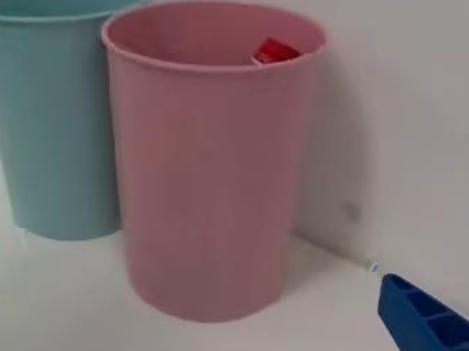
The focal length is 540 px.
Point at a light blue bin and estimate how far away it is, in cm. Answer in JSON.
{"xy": [44, 66], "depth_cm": 43.0}
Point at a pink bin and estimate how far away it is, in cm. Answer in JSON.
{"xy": [208, 163], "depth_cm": 36.3}
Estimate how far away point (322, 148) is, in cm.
48.3
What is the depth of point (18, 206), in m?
0.53
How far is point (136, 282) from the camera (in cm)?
46.0
